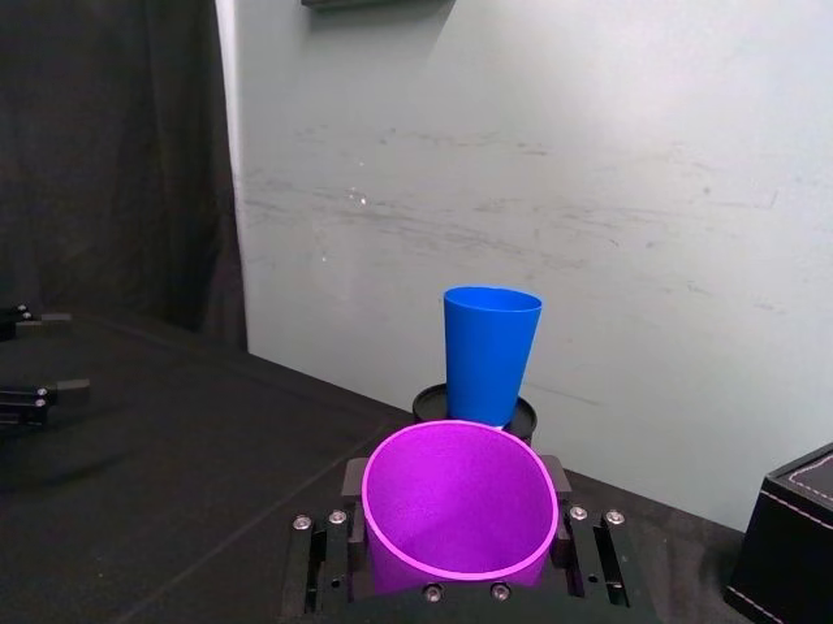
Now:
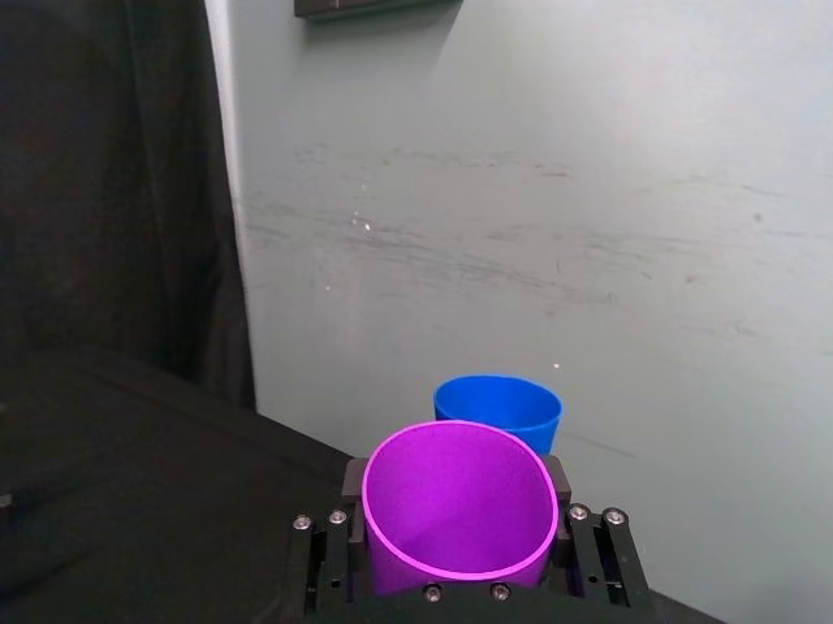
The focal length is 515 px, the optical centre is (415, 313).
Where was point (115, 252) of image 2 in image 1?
[125, 219]
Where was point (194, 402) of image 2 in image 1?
[207, 350]
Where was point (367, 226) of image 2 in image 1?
[363, 201]
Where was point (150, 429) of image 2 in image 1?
[170, 370]
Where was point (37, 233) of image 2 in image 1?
[55, 197]
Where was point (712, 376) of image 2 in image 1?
[668, 330]
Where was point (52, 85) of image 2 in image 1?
[74, 58]
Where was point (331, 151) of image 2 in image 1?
[330, 131]
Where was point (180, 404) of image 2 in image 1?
[194, 352]
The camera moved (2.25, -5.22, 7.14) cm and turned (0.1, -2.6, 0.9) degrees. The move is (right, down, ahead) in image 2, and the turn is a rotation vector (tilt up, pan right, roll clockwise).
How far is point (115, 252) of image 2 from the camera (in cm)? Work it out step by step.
In image 1: (125, 219)
Lens distortion: small
Corrected for the turn = (125, 219) rotated by (-0.1, 2.6, -0.9) degrees = (154, 226)
Disparity in x = 154 - 115 = 39 px
Pixels from centre = 154 - 415 = -261 px
Depth = (focal length * move right - pixels from centre * move ahead) / disparity = (515 * 2.25 - (-261) * 7.14) / 39 = (1158.75 - (-1863.54)) / 39 = 3022.29 / 39 = 77.5 cm
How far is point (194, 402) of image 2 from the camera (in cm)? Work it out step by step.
In image 1: (207, 350)
Lens distortion: small
Corrected for the turn = (207, 350) rotated by (-0.1, 2.6, -0.9) degrees = (234, 353)
Disparity in y = 353 - 402 = -49 px
Pixels from centre = 353 - 313 = 40 px
Depth = (focal length * move down - pixels from centre * move ahead) / disparity = (515 * (-5.22) - 40 * 7.14) / (-49) = (-2688.3 - 285.6) / (-49) = -2973.9 / (-49) = 60.7 cm
